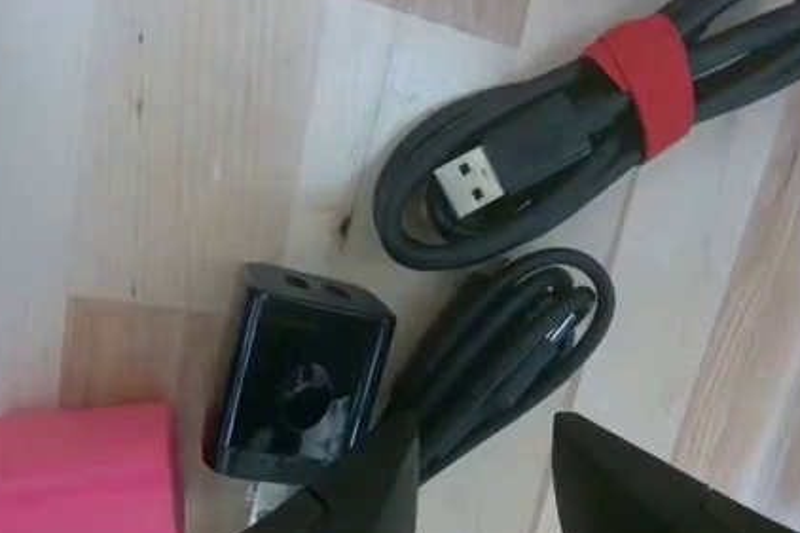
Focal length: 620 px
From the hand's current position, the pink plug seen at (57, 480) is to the left.
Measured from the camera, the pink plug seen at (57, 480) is 10.9 cm away.
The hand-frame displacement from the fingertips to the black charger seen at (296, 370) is 3.7 cm left, 0.5 cm up and 1.4 cm forward.
